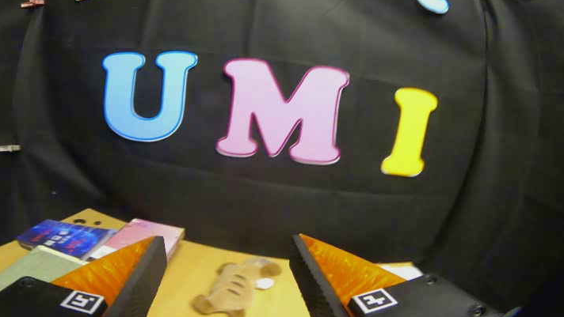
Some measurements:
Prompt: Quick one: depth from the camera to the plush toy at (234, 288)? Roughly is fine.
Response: It's roughly 0.49 metres from the lens.

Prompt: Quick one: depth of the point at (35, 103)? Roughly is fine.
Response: It's roughly 0.70 metres from the lens.

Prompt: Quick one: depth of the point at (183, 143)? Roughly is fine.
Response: It's roughly 0.75 metres from the lens.

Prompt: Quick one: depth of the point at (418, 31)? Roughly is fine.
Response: It's roughly 0.67 metres from the lens.

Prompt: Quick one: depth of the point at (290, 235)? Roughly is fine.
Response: It's roughly 0.81 metres from the lens.

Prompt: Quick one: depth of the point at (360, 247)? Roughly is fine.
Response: It's roughly 0.82 metres from the lens.

